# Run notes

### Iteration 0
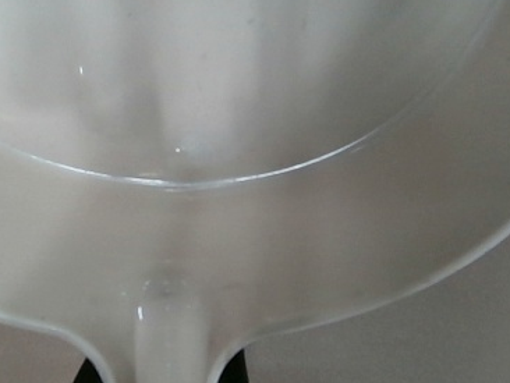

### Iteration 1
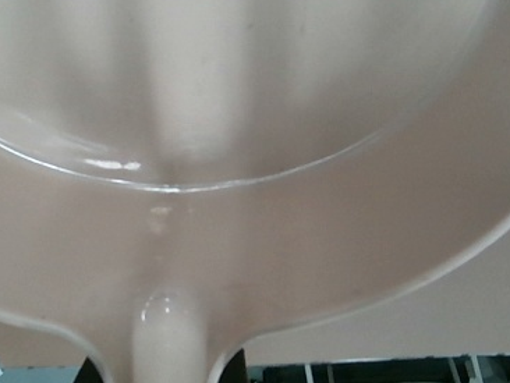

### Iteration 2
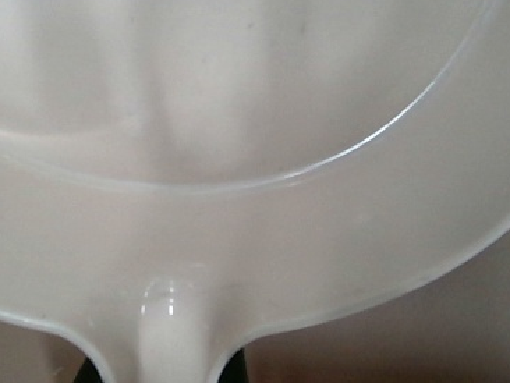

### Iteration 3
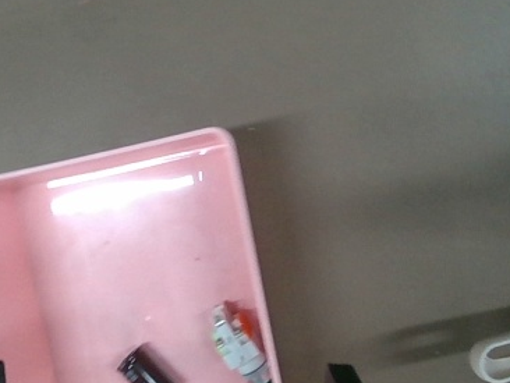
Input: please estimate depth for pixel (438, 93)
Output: 0.478 meters
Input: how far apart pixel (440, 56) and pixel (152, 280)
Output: 0.324 meters
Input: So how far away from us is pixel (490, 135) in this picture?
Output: 0.478 meters
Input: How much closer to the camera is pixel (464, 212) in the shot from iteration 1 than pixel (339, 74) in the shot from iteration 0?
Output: 0.030 meters
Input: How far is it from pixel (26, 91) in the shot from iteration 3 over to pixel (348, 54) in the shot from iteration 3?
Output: 0.299 meters
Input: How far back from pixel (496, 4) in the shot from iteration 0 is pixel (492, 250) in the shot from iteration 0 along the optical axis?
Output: 0.049 meters
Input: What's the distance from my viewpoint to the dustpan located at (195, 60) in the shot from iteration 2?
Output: 0.174 meters
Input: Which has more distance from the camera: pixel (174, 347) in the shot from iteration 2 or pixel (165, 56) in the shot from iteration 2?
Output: pixel (165, 56) in the shot from iteration 2
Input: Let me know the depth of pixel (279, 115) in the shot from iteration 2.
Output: 0.181 meters
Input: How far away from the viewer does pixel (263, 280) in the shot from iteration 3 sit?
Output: 0.500 meters
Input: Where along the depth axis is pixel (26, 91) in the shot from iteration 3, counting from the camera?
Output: 0.496 meters
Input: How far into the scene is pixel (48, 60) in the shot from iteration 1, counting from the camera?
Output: 0.165 meters
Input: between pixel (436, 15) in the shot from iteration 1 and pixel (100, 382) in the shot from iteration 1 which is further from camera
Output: pixel (436, 15) in the shot from iteration 1
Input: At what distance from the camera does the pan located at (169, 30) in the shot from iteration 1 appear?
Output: 0.165 meters
